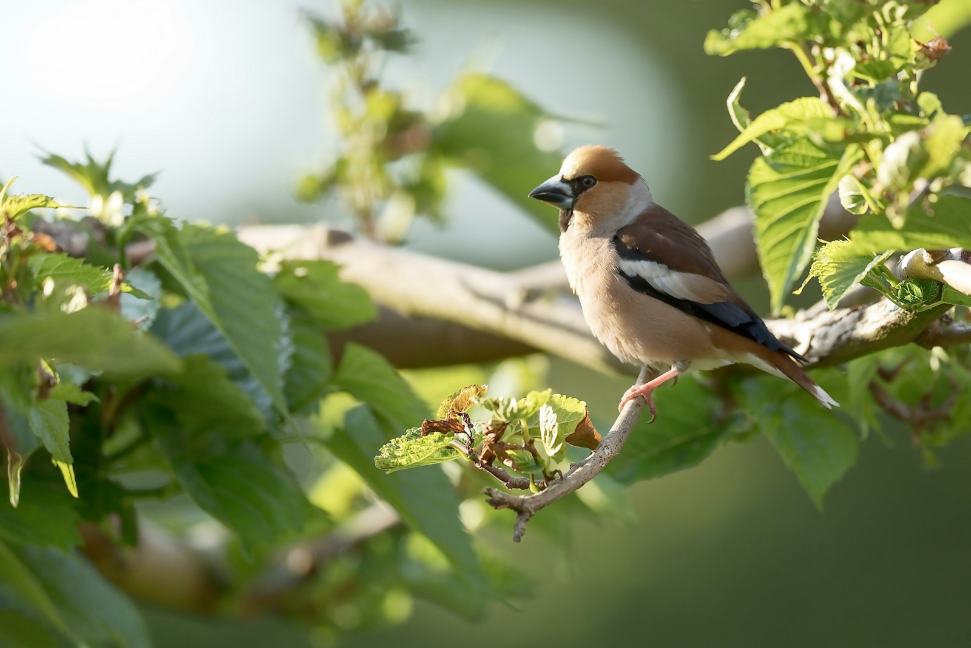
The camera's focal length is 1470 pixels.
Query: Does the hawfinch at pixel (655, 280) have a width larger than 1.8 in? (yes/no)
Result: Yes
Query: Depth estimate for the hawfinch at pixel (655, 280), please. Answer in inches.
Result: 25.6 in
